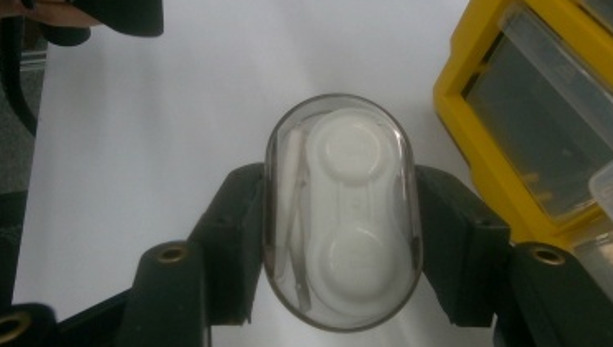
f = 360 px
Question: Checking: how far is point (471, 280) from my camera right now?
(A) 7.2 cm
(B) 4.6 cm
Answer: A

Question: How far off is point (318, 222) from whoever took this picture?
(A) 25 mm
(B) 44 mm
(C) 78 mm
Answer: C

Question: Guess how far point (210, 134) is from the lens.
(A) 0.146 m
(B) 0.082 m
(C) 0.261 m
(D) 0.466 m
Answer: C

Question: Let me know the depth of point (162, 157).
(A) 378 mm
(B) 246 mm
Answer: B

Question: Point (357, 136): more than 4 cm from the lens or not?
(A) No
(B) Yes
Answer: B

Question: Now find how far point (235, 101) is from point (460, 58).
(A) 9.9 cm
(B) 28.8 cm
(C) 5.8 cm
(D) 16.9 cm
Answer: D

